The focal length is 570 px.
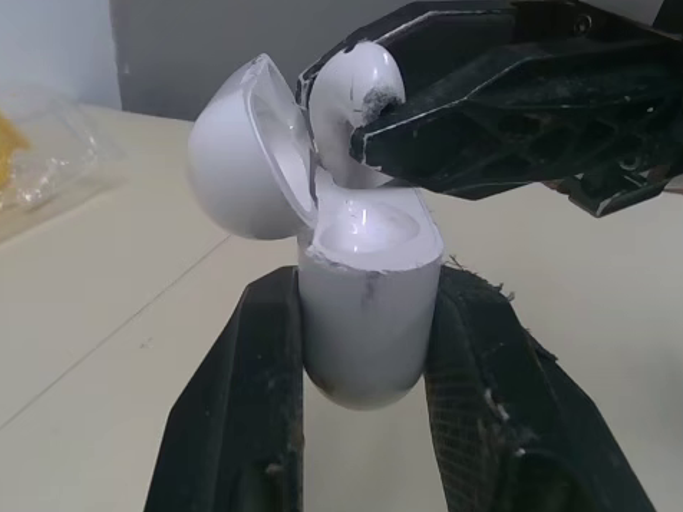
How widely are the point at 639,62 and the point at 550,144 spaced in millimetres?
26

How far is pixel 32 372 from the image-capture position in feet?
0.985

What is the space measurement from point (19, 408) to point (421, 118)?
0.906 feet

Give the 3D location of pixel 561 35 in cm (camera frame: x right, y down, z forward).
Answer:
(4.8, -4.8, 12.3)

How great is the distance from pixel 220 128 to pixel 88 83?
822 mm

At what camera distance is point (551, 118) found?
9.5 centimetres

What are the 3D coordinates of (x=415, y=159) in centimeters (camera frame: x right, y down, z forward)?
(1.2, -1.5, 9.0)

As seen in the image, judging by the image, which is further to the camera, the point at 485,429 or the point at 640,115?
the point at 640,115

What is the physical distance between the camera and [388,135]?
8.4cm

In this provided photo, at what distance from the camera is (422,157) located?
0.296 ft

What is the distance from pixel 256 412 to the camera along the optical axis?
0.206 feet

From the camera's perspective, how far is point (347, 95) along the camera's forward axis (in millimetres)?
87

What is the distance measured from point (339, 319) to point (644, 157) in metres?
0.083

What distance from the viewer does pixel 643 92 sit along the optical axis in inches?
4.12

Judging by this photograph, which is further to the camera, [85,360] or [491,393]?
[85,360]

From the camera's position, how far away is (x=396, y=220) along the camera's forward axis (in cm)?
8.0

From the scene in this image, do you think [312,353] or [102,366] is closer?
[312,353]

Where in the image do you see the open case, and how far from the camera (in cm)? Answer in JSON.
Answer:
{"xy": [368, 313], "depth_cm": 7.4}
